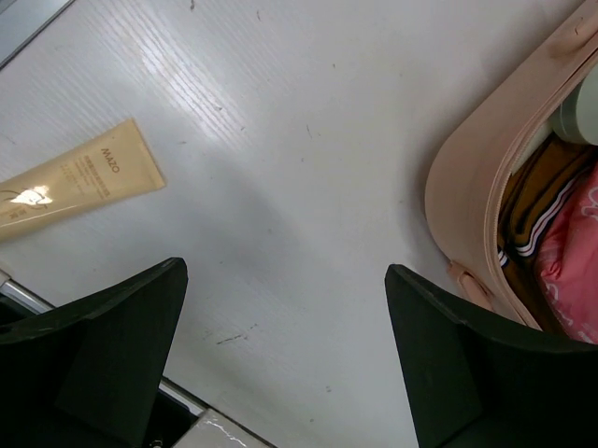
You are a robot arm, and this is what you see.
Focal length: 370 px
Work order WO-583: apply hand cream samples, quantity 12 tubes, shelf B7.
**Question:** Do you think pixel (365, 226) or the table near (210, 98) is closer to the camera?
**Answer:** the table near (210, 98)

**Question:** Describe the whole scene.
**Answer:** A gripper with two dark fingers is held over a pale, scuffed surface. A shiny tube lies on the left, and an open container holding folded fabric and a pale rounded item sits on the right. Metal edges show at the upper left and lower left.

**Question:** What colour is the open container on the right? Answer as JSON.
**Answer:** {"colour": "pink"}

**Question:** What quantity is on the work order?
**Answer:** The work order lists 12 tubes.

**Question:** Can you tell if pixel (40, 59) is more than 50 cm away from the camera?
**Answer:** no

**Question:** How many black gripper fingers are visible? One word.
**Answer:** Two

